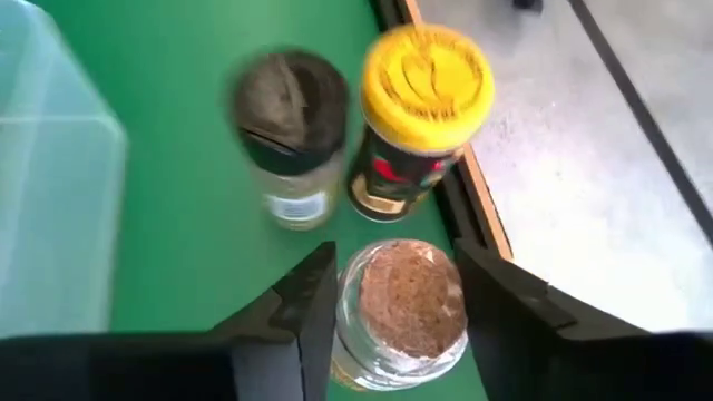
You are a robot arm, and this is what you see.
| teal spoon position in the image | no teal spoon visible |
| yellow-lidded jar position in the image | column 427, row 77 |
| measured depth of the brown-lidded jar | 9 cm |
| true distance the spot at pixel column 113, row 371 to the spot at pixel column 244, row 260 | 18 cm |
